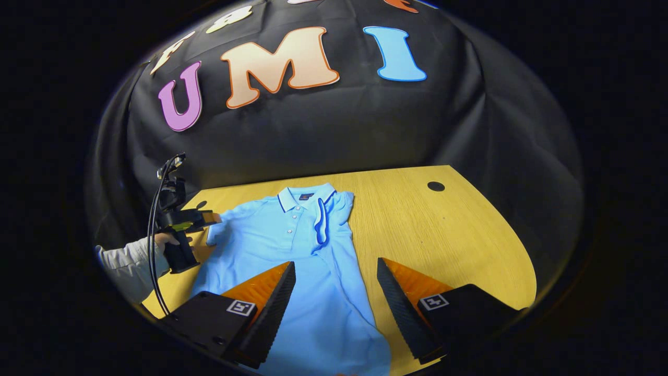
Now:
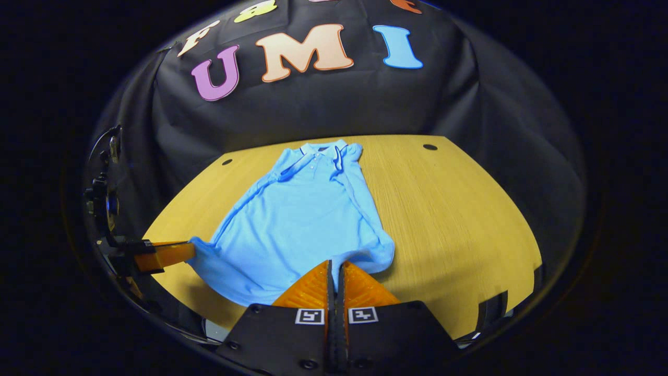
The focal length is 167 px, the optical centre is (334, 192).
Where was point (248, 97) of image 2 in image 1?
[215, 127]
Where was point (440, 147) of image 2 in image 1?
[447, 184]
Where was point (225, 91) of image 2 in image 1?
[189, 120]
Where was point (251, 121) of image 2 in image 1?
[223, 156]
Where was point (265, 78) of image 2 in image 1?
[230, 104]
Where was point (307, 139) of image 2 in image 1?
[290, 179]
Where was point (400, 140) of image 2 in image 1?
[399, 177]
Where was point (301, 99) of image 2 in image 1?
[276, 129]
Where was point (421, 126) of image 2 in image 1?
[424, 155]
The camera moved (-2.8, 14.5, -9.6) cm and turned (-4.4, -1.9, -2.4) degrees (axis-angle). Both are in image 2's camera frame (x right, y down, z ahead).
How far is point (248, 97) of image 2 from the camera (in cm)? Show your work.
Same point in image 1: (215, 127)
Lens distortion: too large to triangulate
Estimated depth: about 52.1 cm
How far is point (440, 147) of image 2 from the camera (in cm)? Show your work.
Same point in image 1: (447, 184)
Lens distortion: too large to triangulate
Estimated depth: about 51.6 cm
